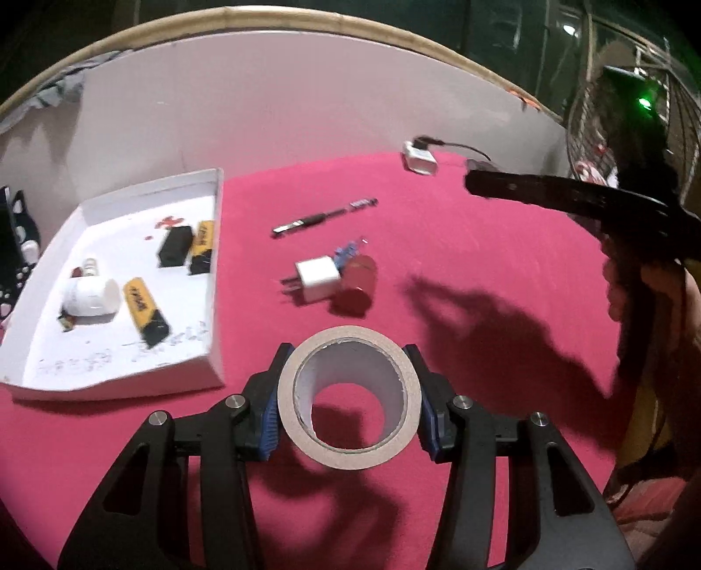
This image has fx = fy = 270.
Question: Give the pixel coordinates of the beige tape roll. Don't guess: give N/A if it isn't shown.
Answer: column 348, row 397

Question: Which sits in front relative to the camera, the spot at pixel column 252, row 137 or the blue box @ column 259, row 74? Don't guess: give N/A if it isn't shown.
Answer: N/A

Question: If you stretched a string from the spot at pixel column 566, row 325 straight to the pink tablecloth @ column 460, row 263, how long would it be? In centimeters, please. Digits only. Don't guess: give N/A if it isn't shown.
Answer: 14.2

Question: Point to a dark red cylinder, then give the depth in centimeters. Don't guess: give N/A if it isn't shown.
Answer: column 359, row 281, 20.1cm

Question: Locate a black pen and estimate the distance from the camera (centimeters). Don't guess: give N/A if it isn't shown.
Answer: column 324, row 216, 30.4cm

